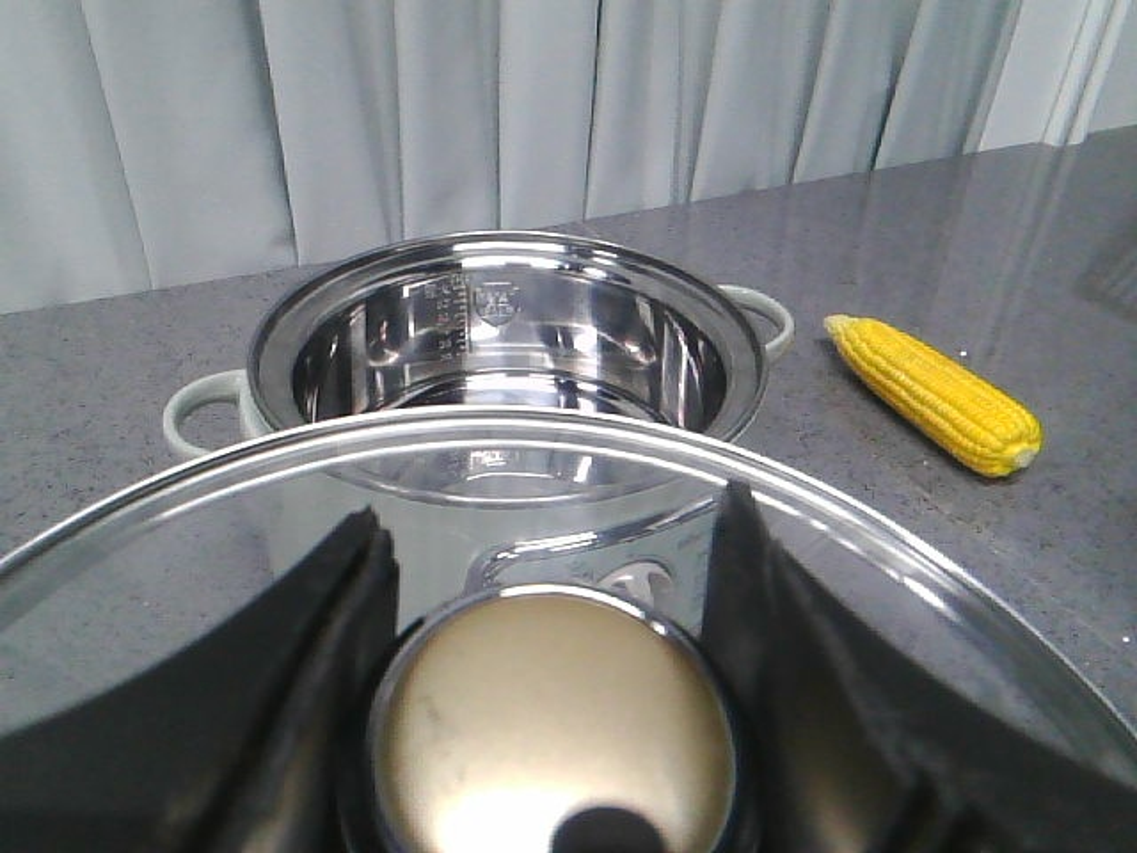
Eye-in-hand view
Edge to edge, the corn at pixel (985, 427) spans 1.9in.
